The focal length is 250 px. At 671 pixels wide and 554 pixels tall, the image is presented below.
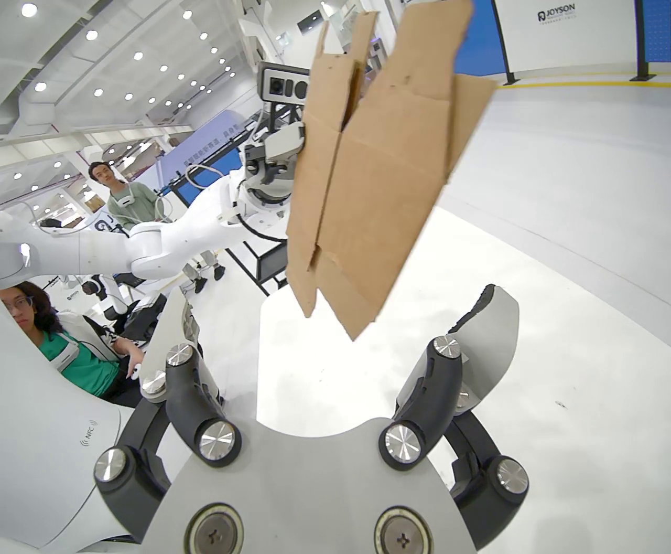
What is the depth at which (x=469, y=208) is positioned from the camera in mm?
1662

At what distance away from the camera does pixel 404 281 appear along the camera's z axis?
55.6 centimetres

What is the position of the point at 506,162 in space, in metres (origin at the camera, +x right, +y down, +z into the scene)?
(1.385, -0.783, 1.728)

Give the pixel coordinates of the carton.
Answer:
(366, 167)

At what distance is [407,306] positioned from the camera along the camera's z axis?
0.505 metres

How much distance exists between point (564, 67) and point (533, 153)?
1429mm

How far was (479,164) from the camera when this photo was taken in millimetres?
1902

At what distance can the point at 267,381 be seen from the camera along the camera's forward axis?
1.846ft

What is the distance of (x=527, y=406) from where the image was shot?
29.0 cm

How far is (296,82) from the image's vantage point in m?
0.272

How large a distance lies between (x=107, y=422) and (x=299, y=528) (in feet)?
1.574

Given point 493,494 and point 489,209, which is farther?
point 489,209

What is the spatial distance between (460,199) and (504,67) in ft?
7.579

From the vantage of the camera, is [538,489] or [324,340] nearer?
[538,489]

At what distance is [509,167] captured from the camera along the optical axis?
166.7 cm

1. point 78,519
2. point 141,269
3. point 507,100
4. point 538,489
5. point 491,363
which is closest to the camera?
point 491,363

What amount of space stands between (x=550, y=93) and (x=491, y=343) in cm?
317.7

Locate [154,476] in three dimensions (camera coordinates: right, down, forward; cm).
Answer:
(-4.5, 5.8, 6.9)
